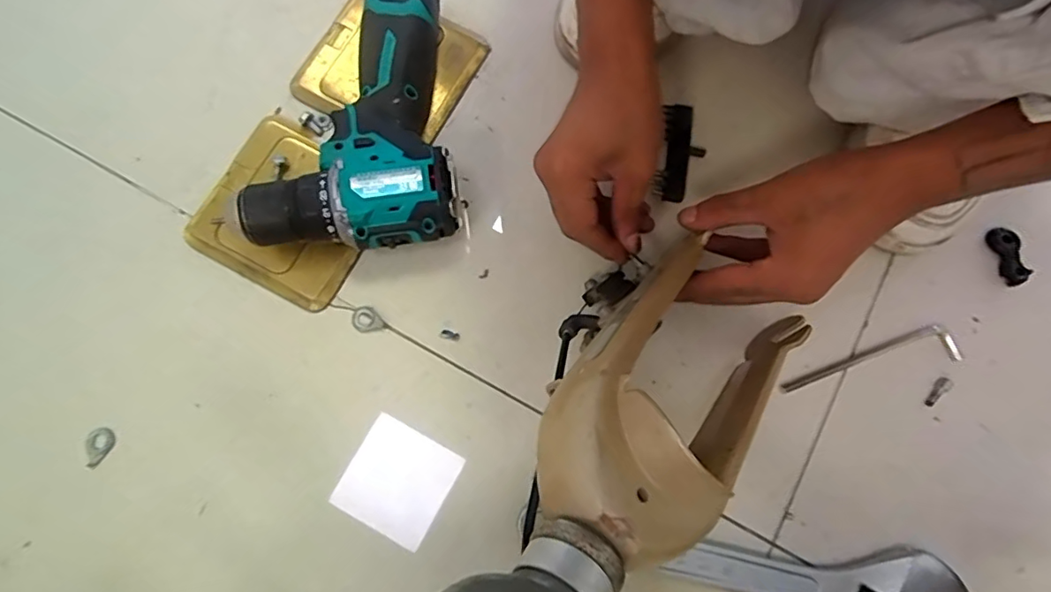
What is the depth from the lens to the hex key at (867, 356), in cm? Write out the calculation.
Edge pixels: (779, 385), (959, 351)
Real span across the line of sight ≈ 13.4 cm
Apparent span = sqrt((959 - 779)^2 + (385 - 351)^2) = 183 px
Focal length ≈ 540 px
Depth = focal length * real span / apparent span = 540 * 13.4 / 183 = 39.5 cm
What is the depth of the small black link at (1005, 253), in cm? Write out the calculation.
Edge pixels: (995, 227), (1020, 285)
Real span across the line of sight ≈ 4.7 cm
Apparent span = sqrt((1020 - 995)^2 + (285 - 227)^2) = 63 px
Depth = focal length * real span / apparent span = 540 * 4.7 / 63 = 40.3 cm
